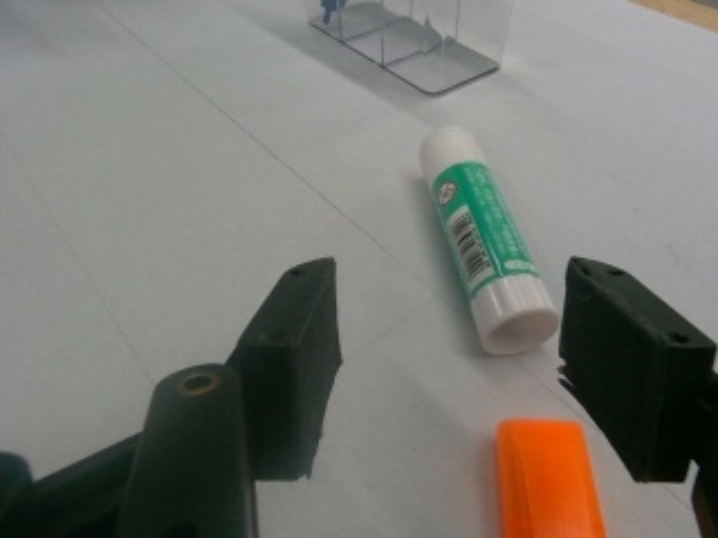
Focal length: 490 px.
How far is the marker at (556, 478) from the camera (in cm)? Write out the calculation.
Actual span ≈ 2.4 cm
Endpoints: (496, 478), (593, 478)
Span in pixels = 593 − 496 = 97 px
Distance from the camera = focal length × actual span ÷ span in pixels = 490 × 2.4 ÷ 97 = 12.1 cm
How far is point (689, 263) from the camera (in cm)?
19.1
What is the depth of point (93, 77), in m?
0.274
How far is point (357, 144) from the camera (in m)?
0.237
